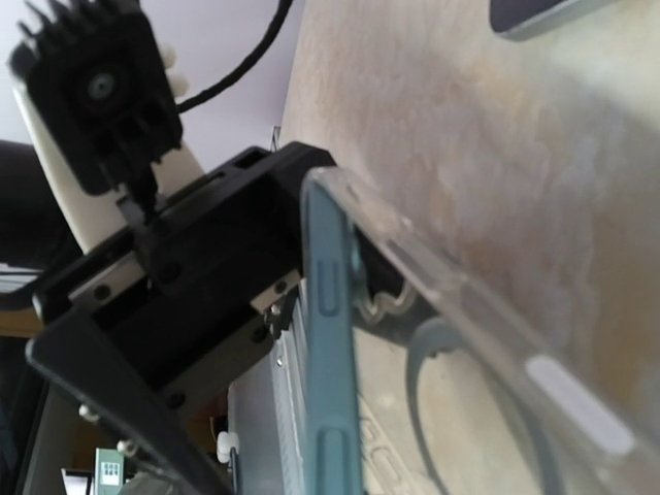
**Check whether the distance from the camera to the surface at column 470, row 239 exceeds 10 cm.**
yes

